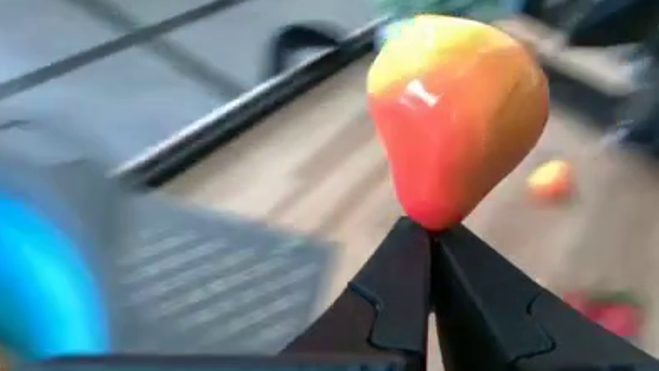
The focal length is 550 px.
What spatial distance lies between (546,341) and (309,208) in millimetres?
438

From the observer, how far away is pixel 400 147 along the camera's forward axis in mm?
96

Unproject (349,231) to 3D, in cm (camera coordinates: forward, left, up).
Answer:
(48.3, -1.9, -4.0)

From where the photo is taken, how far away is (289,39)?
631 mm

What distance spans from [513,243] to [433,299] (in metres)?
0.43

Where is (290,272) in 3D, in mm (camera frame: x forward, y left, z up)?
(279, 19, -43)

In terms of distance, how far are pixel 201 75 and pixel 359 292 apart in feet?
6.81

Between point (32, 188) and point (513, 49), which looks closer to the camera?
point (513, 49)

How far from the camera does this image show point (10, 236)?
199 millimetres

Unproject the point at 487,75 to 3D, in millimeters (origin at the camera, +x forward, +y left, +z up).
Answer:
(90, -27, 19)

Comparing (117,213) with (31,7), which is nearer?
(117,213)

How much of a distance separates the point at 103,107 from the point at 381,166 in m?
1.53

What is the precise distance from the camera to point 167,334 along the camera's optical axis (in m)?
0.25

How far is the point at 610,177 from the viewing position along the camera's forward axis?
58.3cm

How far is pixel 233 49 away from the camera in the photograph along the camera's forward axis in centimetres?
220.1

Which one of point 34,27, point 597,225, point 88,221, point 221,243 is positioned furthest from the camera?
point 34,27

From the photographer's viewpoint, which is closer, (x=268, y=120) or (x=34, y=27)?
(x=268, y=120)

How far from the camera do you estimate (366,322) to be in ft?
0.22

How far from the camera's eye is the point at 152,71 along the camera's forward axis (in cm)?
201.5

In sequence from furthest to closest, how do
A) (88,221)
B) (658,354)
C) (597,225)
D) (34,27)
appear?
(34,27), (597,225), (658,354), (88,221)

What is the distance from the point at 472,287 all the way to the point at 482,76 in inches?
1.43

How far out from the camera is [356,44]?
0.67m

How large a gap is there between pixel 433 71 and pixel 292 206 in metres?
0.41
